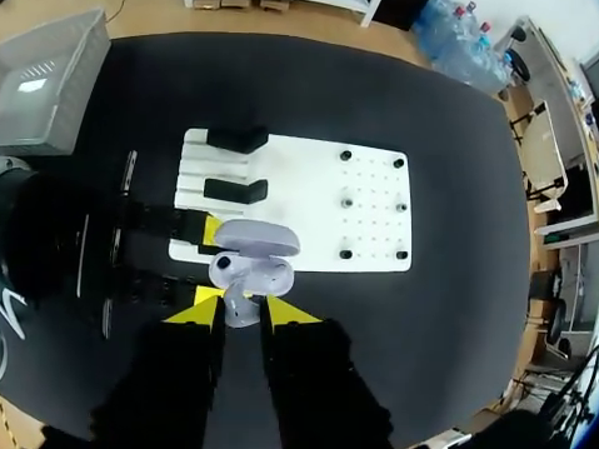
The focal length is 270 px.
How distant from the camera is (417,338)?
0.323 metres

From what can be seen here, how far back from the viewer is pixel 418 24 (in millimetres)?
1324

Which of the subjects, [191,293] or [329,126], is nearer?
[191,293]

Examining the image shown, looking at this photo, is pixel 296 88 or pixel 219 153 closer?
pixel 219 153

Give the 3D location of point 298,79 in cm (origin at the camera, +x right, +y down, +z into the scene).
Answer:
(0.5, -20.1, 33.1)

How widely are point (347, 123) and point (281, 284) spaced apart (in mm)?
265

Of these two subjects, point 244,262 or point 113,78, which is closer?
point 244,262

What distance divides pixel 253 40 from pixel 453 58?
1538 mm

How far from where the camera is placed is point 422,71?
391 mm

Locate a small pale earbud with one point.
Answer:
(233, 305)

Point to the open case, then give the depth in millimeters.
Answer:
(255,274), 144 millimeters

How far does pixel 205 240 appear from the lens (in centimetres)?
15.1

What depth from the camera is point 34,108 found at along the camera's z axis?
0.233 meters

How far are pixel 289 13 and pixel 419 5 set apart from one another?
885 millimetres

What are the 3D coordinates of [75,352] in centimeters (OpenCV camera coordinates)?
(-27.3, 17.6, 21.8)

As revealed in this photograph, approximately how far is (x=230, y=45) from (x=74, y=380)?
1.764 feet

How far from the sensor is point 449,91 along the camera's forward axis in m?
0.401

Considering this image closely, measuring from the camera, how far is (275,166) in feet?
0.987

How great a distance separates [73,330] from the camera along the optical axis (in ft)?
0.727
